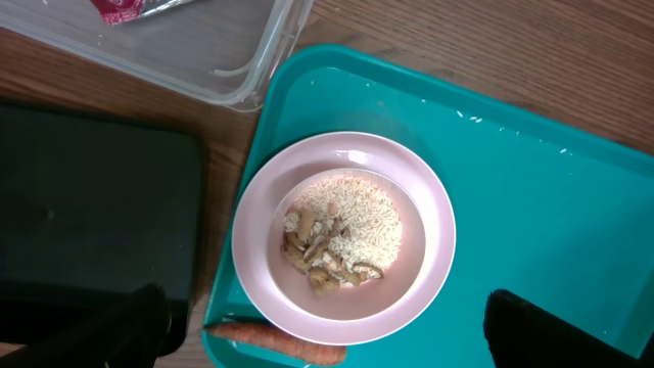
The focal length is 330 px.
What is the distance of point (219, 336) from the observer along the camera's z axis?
292mm

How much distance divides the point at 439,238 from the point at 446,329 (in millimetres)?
102

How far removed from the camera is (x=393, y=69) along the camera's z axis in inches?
10.31

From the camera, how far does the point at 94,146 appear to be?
10.59 inches

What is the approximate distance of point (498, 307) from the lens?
8.9 centimetres

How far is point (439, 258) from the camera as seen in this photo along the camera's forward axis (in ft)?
0.94

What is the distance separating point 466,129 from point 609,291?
224 millimetres

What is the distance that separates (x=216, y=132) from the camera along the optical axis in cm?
27.7

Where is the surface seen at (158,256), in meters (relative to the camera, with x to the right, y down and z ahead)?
(-0.148, 0.062, 0.288)

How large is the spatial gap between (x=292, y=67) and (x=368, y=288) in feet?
0.62

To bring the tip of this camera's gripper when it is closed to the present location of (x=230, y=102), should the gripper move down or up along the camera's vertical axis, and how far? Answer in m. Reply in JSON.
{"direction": "up", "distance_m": 0.077}

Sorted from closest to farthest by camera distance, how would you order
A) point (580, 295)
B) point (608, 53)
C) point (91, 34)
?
point (91, 34) < point (608, 53) < point (580, 295)

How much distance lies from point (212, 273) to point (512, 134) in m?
0.29

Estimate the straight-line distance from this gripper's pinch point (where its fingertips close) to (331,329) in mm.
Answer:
223

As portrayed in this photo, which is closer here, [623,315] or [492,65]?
[492,65]

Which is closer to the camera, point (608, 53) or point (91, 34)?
point (91, 34)

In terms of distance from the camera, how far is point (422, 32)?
27.4 centimetres

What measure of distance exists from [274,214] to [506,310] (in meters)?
0.20

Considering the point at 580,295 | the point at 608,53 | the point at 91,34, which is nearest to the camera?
the point at 91,34

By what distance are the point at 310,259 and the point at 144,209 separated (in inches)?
5.81

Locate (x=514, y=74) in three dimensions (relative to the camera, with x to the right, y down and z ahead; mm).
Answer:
(161, -96, 284)

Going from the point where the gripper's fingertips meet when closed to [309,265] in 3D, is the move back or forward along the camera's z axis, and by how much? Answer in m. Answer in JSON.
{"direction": "forward", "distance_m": 0.172}

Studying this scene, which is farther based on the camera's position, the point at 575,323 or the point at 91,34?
the point at 575,323

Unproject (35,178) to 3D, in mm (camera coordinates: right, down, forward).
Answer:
(-242, -6, 271)

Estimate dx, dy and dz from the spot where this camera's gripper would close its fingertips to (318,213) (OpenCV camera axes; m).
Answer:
(-0.007, -0.011, 0.179)

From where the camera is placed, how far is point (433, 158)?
29.0cm

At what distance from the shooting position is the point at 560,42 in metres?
0.28
